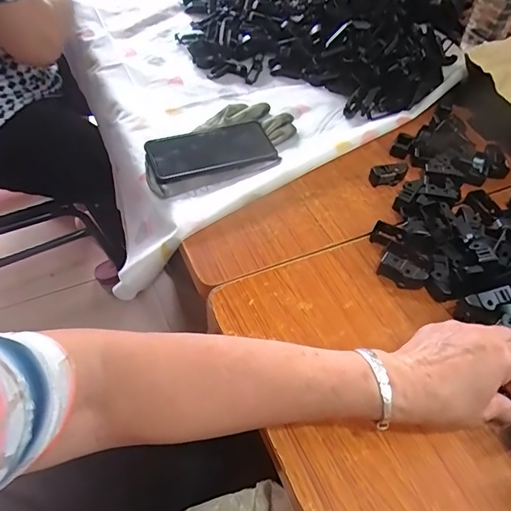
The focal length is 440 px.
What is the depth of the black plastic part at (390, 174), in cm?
57.2
